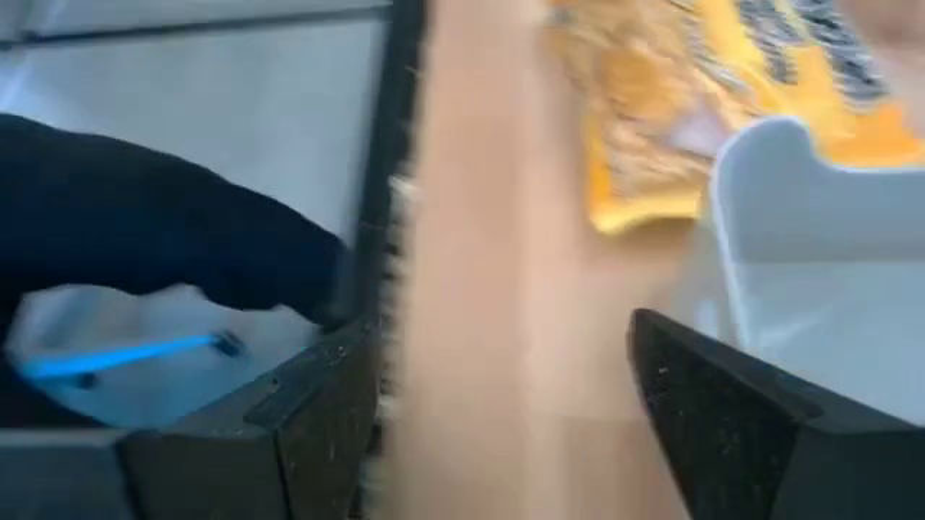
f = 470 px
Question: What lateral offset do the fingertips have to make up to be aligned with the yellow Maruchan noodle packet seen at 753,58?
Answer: Right by 11.6 centimetres

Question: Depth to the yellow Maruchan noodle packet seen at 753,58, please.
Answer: About 20.3 centimetres

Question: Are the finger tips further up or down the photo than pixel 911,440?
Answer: Up

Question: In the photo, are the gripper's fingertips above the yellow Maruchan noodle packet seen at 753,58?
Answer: No

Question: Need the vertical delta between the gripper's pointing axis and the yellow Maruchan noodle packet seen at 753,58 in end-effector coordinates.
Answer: Up by 6.7 centimetres

